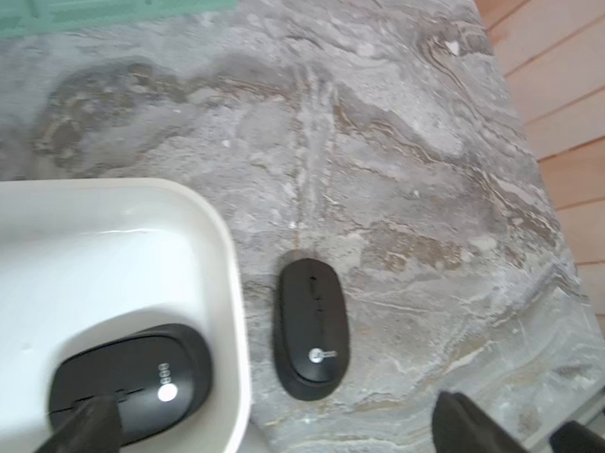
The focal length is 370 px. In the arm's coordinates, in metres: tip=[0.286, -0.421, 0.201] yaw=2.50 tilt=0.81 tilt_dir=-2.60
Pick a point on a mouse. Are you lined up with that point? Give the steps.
Mouse: pixel (312, 352)
Going straight down, the gripper lands at: (185, 347)
Offset right in the picture ≈ 0.093 m
Offset up in the picture ≈ -0.007 m
Picture right, in the arm's axes = (cos(yaw), sin(yaw)) = (cos(2.50), sin(2.50)) = (-0.801, 0.598)
Picture up, in the arm's axes = (-sin(yaw), cos(yaw)) = (-0.598, -0.801)
Move = offset right · picture right + offset up · picture up = 0.093 · (-0.801, 0.598) + (-0.007) · (-0.598, -0.801) = (-0.070, 0.061) m
Target = tip + move = (0.286, -0.421) + (-0.070, 0.061) = (0.216, -0.360) m
Distance to move = √((-0.070)² + 0.061²) = 0.093 m
Lined up (within 0.02 m)? 0.093 ≥ 0.02, so no
